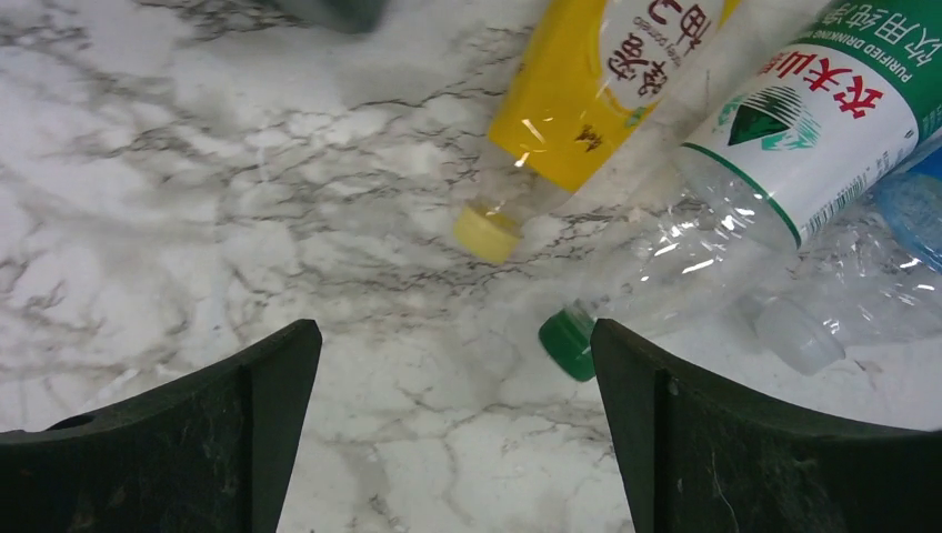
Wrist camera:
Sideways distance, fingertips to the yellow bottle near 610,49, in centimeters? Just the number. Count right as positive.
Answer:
+5.7
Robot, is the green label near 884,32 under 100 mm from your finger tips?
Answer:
No.
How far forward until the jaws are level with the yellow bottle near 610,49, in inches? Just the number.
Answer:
3.5
